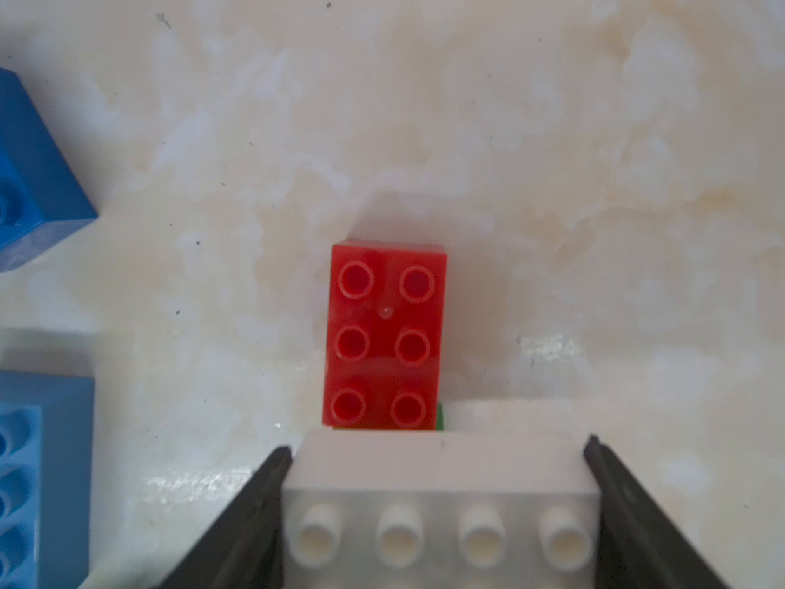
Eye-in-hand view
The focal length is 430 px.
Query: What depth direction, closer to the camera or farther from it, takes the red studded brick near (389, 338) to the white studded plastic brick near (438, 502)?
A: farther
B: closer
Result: B
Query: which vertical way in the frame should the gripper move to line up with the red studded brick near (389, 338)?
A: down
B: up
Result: B
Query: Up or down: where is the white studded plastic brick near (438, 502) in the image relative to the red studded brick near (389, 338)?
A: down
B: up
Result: A
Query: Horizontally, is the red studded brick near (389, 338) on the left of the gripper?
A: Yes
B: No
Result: A
